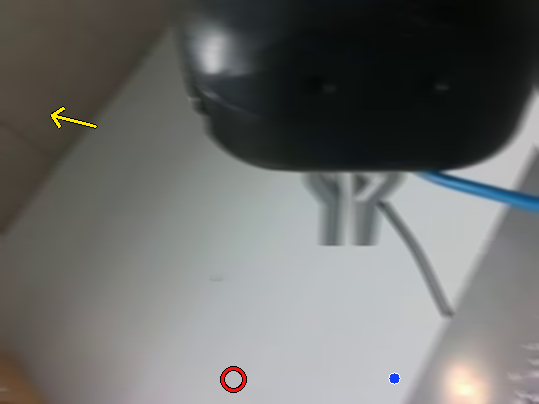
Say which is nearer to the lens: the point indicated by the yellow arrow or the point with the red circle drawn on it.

The point with the red circle drawn on it.

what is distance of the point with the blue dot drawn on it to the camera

0.99 meters.

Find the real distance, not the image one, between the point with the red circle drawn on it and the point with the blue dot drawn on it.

0.39 meters.

